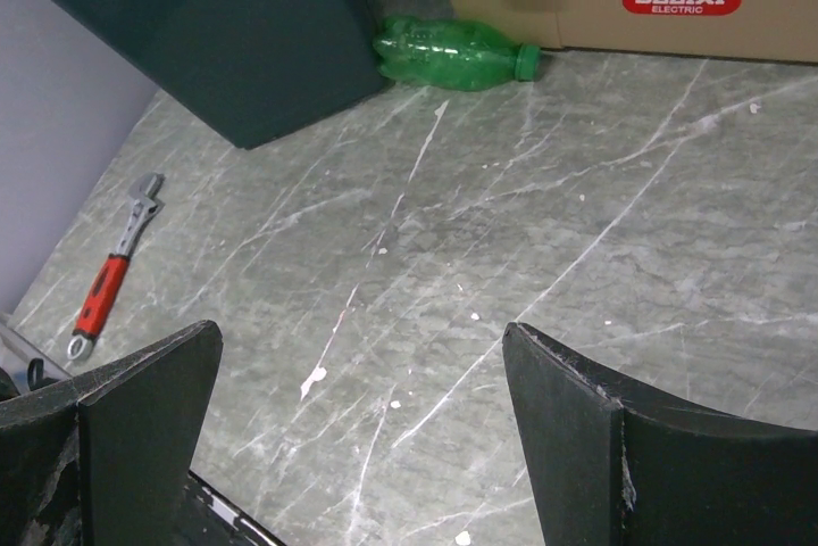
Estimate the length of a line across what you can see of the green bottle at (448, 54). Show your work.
Real span: about 16.1 cm
Opposite edges: (376, 49), (540, 61)
Apparent span = sqrt((540 - 376)^2 + (61 - 49)^2) = 164 px
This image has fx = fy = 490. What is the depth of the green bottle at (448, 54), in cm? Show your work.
Distance from the camera = focal length * real span / apparent span = 490 * 16.1 / 164 = 48.1 cm
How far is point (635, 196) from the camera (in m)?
0.38
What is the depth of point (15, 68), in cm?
63.3
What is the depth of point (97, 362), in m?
0.57
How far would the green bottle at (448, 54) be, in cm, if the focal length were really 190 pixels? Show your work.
Distance from the camera = focal length * real span / apparent span = 190 * 16.1 / 164 = 18.7 cm
